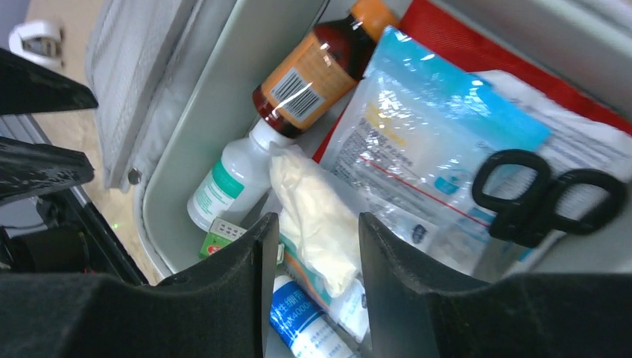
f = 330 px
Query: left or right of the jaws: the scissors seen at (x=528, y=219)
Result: right
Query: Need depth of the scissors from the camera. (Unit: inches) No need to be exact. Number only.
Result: 6
